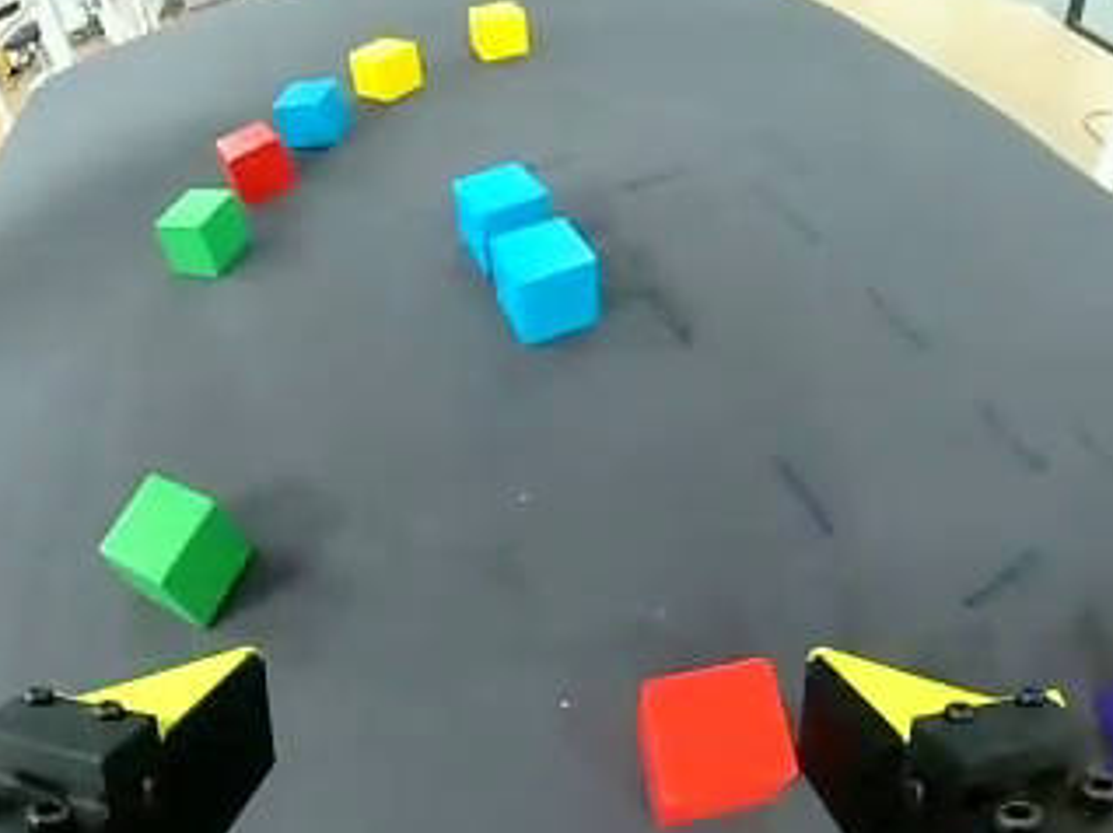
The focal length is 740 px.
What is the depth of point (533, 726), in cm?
17.8
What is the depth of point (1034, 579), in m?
0.191
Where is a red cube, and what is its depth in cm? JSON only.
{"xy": [715, 726], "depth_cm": 14.7}
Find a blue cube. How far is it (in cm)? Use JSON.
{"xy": [544, 267], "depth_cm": 25.1}
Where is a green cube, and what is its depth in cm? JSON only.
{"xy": [176, 547], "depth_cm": 18.5}
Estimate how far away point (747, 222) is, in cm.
31.2
